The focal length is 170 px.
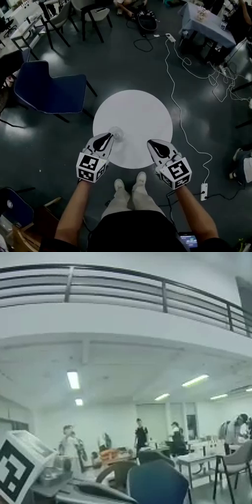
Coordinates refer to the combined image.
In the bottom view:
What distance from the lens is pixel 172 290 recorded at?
12.235ft

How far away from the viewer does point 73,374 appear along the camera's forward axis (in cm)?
424.5

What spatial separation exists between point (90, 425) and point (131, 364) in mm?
3506

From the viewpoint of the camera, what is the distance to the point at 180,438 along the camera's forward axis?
19.826ft

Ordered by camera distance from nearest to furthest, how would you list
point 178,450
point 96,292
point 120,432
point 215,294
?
point 96,292 → point 215,294 → point 178,450 → point 120,432

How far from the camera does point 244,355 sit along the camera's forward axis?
3.516 meters

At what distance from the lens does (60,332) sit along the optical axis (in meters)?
2.933

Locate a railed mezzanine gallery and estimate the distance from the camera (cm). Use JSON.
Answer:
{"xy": [105, 292], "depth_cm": 346.5}

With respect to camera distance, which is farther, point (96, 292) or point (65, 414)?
point (65, 414)

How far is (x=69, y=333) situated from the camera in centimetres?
297.8

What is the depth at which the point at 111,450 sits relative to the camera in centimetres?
671.1

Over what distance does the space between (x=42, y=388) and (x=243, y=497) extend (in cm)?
594.6

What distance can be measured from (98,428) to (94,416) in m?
0.480

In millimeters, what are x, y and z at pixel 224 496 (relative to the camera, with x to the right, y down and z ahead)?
(1431, 1754, 1928)

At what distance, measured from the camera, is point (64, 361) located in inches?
167.93

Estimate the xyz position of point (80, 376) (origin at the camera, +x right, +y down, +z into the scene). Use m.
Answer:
(-1.222, -0.070, 5.082)

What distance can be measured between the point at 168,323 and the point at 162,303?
575 millimetres

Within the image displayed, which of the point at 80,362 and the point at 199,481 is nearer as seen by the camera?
the point at 199,481
